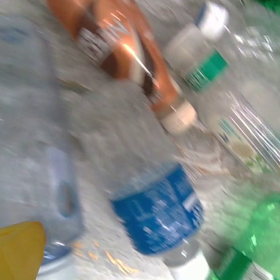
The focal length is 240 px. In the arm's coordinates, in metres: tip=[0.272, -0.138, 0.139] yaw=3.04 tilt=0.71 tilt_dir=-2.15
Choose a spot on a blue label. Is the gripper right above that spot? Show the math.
Blue label: at (153, 211)
Spot straight below the gripper: (122, 213)
Gap right in the image ~ 0.019 m
Gap up in the image ~ 0.003 m
Image right, in the arm's axes = (cos(yaw), sin(yaw)) = (cos(3.04), sin(3.04)) = (-0.995, 0.101)
Image up, in the arm's axes = (-sin(yaw), cos(yaw)) = (-0.101, -0.995)
Move = gap right * image right + gap up * image up = 0.019 * (-0.995, 0.101) + 0.003 * (-0.101, -0.995) = (-0.019, -0.001) m
Target = tip + move = (0.272, -0.138) + (-0.019, -0.001) = (0.253, -0.139) m
Distance to move = sqrt((-0.019)**2 + (-0.001)**2) = 0.019 m
Lined up (within 0.02 m)? 0.019 < 0.02, so yes
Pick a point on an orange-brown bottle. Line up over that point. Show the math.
Orange-brown bottle: at (122, 49)
Spot straight below the gripper: (122, 213)
Gap right in the image ~ -0.004 m
Gap up in the image ~ 0.119 m
Image right, in the arm's axes = (cos(yaw), sin(yaw)) = (cos(3.04), sin(3.04)) = (-0.995, 0.101)
Image up, in the arm's axes = (-sin(yaw), cos(yaw)) = (-0.101, -0.995)
Move = gap right * image right + gap up * image up = -0.004 * (-0.995, 0.101) + 0.119 * (-0.101, -0.995) = (-0.008, -0.119) m
Target = tip + move = (0.272, -0.138) + (-0.008, -0.119) = (0.264, -0.257) m
Distance to move = sqrt((-0.008)**2 + (-0.119)**2) = 0.119 m
Lined up before moving (within 0.02 m)? 0.119 >= 0.02, so no
